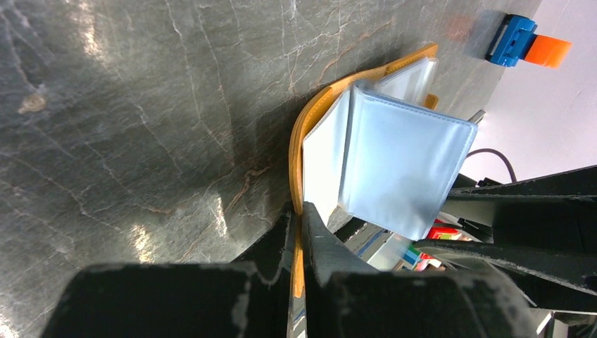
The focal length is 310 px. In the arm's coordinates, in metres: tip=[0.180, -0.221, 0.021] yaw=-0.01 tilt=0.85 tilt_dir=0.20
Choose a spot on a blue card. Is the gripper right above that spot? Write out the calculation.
Blue card: pixel (408, 169)
Going straight down, the gripper lands at: (274, 191)
Error right in the image: about 0.053 m
Error up in the image: about 0.008 m
Image right, in the arm's axes = (cos(yaw), sin(yaw)) = (cos(-0.01), sin(-0.01)) = (1.000, -0.010)
Image up, in the arm's axes = (-sin(yaw), cos(yaw)) = (0.010, 1.000)
Move = error right * image right + error up * image up = 0.053 * (1.000, -0.010) + 0.008 * (0.010, 1.000) = (0.053, 0.007) m
New position = tip + move = (0.180, -0.221) + (0.053, 0.007) = (0.233, -0.214) m
Length of the move = sqrt(0.053^2 + 0.007^2) = 0.053 m
Lined up (within 0.02 m)? 0.053 >= 0.02, so no
